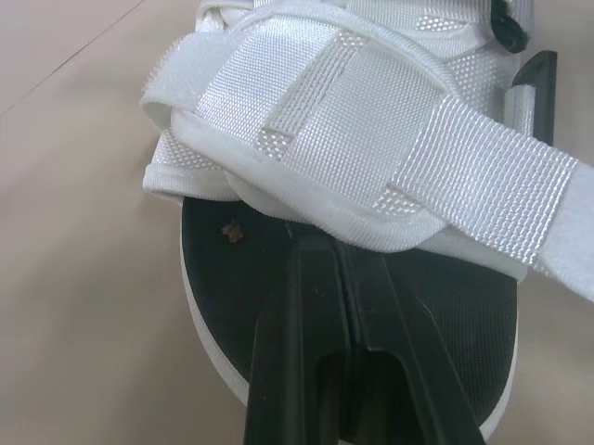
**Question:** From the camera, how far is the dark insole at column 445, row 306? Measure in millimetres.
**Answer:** 92mm.

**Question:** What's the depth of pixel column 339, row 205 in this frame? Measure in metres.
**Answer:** 0.071m.

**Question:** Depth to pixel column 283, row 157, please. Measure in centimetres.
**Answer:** 7.4cm.

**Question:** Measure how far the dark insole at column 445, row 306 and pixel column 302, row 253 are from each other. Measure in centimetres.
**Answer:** 4.2cm.

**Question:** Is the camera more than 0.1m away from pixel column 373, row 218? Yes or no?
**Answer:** No.

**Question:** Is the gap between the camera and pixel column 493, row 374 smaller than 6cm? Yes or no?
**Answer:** No.

